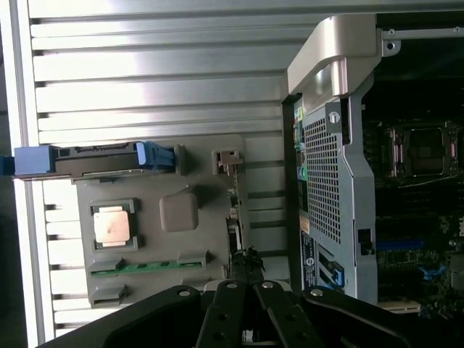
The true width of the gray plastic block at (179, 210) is 3.0 cm.
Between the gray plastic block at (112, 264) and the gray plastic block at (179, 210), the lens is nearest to the gray plastic block at (179, 210).
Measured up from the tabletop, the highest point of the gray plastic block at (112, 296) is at 3.3 cm.
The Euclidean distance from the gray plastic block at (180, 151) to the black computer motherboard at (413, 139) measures 29.3 cm.
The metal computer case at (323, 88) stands 16.8 cm high.
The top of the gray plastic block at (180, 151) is 4.4 cm above the tabletop.
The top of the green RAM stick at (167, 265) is 3.7 cm above the tabletop.
